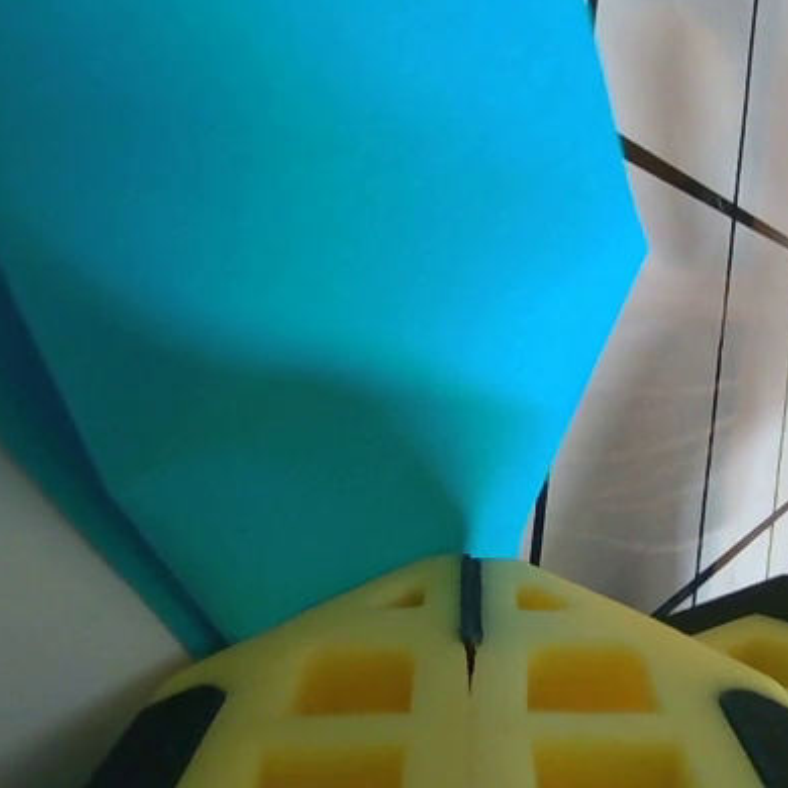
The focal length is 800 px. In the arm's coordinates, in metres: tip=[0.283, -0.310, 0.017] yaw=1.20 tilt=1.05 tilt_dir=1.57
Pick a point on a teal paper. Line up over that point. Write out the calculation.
Teal paper: at (253, 79)
Where the gripper would land: (401, 577)
Offset right in the picture ≈ -0.028 m
Offset up in the picture ≈ 0.057 m
Picture right, in the arm's axes = (cos(yaw), sin(yaw)) = (cos(1.20), sin(1.20)) = (0.362, 0.932)
Picture up, in the arm's axes = (-sin(yaw), cos(yaw)) = (-0.932, 0.362)
Move = offset right × picture right + offset up × picture up = -0.028 × (0.362, 0.932) + 0.057 × (-0.932, 0.362) = (-0.063, -0.005) m
New position = tip + move = (0.283, -0.310) + (-0.063, -0.005) = (0.220, -0.315) m
Length of the move = √((-0.063)² + (-0.005)²) = 0.063 m
Already lined up (within 0.02 m)? 0.063 ≥ 0.02, so no
